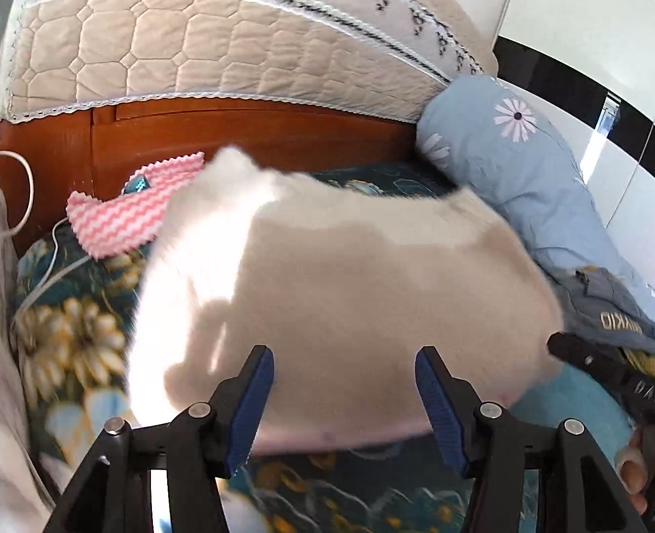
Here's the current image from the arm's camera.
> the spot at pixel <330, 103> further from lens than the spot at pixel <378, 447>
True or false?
true
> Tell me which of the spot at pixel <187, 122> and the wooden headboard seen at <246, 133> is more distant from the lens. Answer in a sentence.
The wooden headboard seen at <246, 133> is the more distant one.
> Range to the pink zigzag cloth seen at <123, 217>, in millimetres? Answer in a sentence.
The pink zigzag cloth seen at <123, 217> sits about 259 mm away.
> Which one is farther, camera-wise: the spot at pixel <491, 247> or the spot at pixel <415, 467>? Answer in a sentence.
It would be the spot at pixel <491, 247>.
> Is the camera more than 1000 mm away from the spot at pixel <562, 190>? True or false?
false
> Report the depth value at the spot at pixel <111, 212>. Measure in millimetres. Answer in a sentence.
Its depth is about 255 mm.
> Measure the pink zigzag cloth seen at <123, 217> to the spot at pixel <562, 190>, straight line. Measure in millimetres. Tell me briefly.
Just about 831 mm.
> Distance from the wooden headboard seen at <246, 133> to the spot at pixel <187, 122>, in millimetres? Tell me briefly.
Approximately 104 mm.
